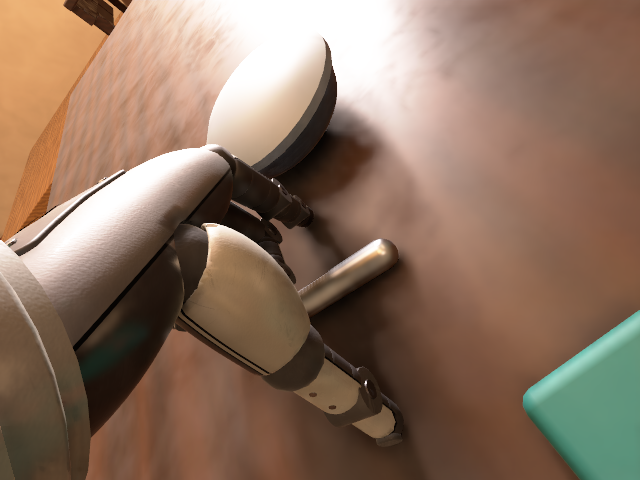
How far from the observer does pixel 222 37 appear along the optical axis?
1.236ft

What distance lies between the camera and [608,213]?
105mm

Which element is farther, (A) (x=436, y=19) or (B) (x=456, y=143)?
(A) (x=436, y=19)

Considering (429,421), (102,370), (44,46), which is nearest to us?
(102,370)

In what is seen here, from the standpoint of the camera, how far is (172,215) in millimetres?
75

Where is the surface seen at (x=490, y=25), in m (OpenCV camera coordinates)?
(0.076, -0.096, 0.159)

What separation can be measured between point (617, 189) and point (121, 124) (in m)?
0.57

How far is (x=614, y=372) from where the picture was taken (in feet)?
0.28

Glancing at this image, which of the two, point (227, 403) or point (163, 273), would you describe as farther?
point (227, 403)

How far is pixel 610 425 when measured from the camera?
82mm

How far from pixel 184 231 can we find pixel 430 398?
94mm

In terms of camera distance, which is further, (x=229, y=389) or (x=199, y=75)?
(x=199, y=75)

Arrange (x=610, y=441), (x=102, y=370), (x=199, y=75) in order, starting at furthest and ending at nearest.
(x=199, y=75) → (x=610, y=441) → (x=102, y=370)

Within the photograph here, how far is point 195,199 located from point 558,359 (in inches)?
4.20

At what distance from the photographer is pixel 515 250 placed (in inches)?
4.63

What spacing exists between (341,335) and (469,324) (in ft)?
0.17

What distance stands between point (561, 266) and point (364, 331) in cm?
7.1

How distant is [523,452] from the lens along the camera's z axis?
0.10 m

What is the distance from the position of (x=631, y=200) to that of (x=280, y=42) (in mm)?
171

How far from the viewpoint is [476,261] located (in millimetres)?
124

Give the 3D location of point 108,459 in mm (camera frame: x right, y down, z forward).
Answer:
(-131, 135, 220)

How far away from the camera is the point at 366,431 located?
0.11 meters

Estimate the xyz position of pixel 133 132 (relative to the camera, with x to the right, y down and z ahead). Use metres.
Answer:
(-0.238, -0.137, 0.455)
